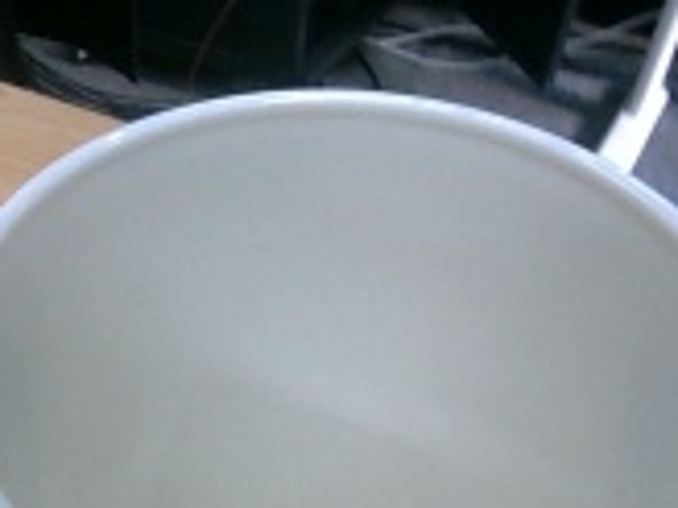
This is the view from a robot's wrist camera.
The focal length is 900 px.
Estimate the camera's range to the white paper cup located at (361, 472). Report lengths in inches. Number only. 5.3
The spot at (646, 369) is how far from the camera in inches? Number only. 3.6
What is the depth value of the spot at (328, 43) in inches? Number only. 69.8
